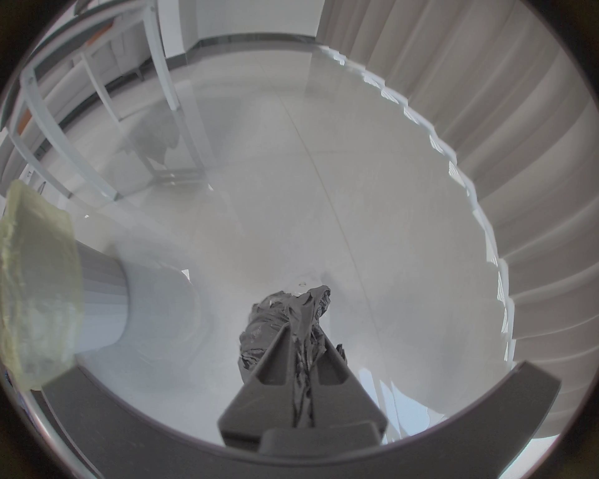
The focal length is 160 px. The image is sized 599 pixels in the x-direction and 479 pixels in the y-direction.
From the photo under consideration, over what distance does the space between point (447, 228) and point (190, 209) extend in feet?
2.38

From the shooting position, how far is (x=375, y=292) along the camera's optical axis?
0.984 ft

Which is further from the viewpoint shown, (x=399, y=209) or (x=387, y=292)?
(x=399, y=209)

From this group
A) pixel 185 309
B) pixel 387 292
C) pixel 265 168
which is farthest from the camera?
pixel 265 168

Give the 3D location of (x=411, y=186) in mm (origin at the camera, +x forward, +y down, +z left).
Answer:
(441, -171, -364)

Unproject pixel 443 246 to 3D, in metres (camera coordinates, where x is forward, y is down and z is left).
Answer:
(0.381, 0.018, -0.431)

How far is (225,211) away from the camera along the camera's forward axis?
12.12 inches

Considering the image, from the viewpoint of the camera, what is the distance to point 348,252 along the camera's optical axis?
320 mm

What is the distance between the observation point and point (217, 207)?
1.010ft

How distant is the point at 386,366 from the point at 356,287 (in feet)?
0.60

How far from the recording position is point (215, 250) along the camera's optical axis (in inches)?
10.96

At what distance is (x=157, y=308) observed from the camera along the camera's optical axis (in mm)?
222

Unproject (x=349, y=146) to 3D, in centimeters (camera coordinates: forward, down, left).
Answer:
(45.0, -29.2, -15.9)

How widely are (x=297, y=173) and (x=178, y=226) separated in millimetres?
287

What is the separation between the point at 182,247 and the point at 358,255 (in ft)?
1.16

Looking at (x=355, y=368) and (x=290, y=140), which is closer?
(x=355, y=368)

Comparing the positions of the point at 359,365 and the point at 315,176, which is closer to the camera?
the point at 359,365

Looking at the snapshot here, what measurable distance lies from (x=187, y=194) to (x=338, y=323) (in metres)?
0.41

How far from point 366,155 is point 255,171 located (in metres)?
0.34

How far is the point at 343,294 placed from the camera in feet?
0.95

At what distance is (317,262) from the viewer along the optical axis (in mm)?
302

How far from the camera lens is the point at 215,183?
12.87 inches

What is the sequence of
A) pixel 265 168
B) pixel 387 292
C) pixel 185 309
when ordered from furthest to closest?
pixel 265 168 → pixel 387 292 → pixel 185 309
